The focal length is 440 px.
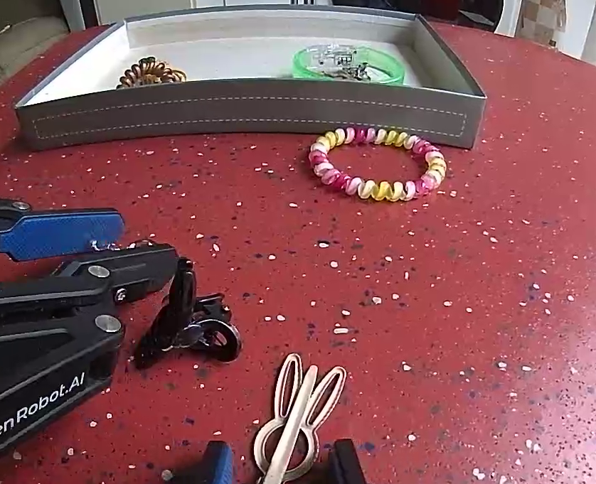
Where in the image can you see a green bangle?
(350, 64)

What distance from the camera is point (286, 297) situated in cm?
16.6

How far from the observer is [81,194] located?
22.0 cm

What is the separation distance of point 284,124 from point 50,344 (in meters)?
0.19

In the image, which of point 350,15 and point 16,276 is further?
point 350,15

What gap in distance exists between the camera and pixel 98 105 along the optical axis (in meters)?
0.24

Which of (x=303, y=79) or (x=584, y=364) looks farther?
(x=303, y=79)

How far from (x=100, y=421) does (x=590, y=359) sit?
19.1cm

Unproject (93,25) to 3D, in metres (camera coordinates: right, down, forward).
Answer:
(-0.518, -0.615, 0.980)

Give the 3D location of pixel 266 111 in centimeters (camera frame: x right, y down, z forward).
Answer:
(-1.7, -7.6, 24.6)

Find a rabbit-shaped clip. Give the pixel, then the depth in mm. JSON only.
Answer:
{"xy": [296, 430], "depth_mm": 124}

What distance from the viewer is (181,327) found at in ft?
0.43

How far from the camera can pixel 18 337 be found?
0.08 metres

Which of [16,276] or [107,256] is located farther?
[16,276]

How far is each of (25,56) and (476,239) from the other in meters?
1.03

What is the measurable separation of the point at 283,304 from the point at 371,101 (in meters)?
0.14

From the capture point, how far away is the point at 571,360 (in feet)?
0.48

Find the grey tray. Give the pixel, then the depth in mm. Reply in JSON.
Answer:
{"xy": [247, 117], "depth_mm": 249}

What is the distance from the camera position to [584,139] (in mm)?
295

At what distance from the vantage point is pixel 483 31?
502 mm
